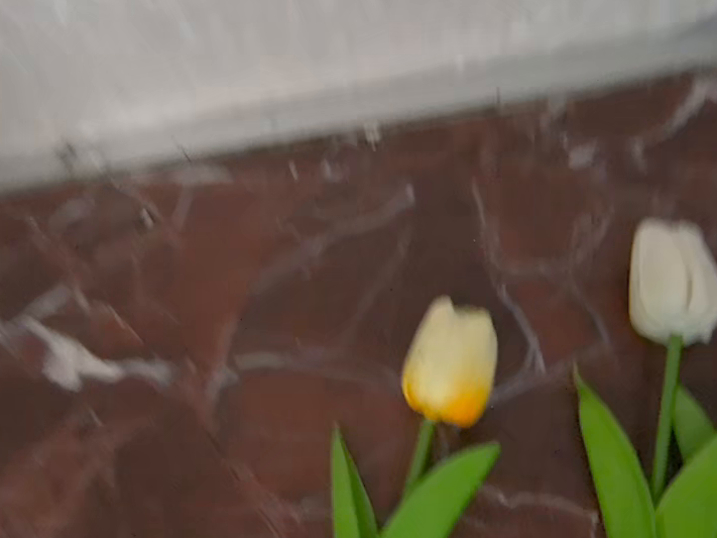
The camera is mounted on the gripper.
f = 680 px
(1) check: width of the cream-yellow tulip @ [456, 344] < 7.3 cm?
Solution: Yes.
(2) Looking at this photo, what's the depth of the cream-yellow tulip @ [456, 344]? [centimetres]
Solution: 26.9 cm.
